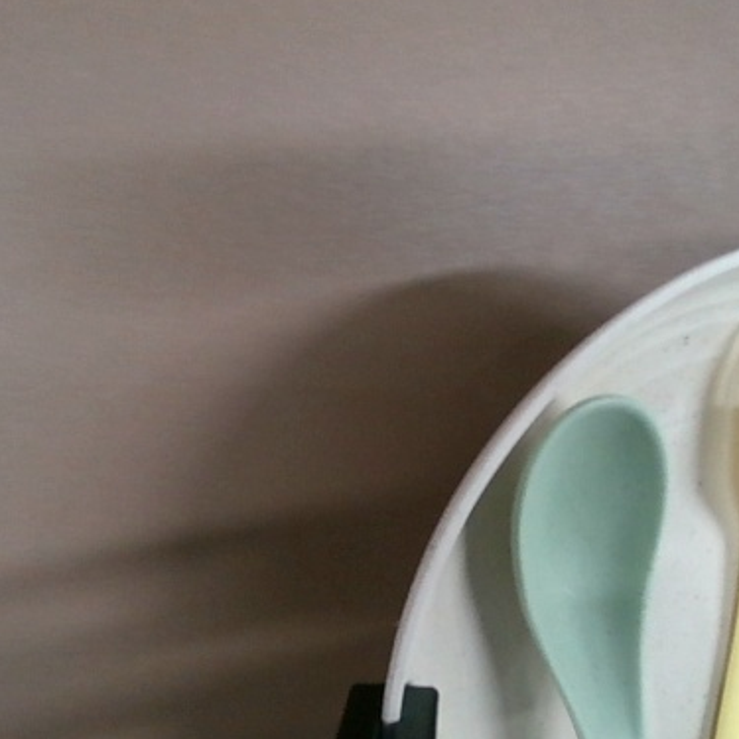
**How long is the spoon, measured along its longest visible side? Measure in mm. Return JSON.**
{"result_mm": 75}

